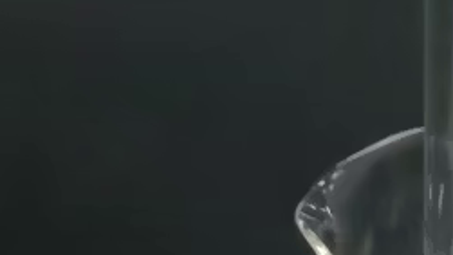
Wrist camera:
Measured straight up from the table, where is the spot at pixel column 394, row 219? approx. 6.6 centimetres
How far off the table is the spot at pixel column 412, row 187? approx. 7.6 centimetres
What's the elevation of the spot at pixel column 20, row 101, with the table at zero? approx. 0.0 centimetres
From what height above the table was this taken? approx. 34.4 centimetres
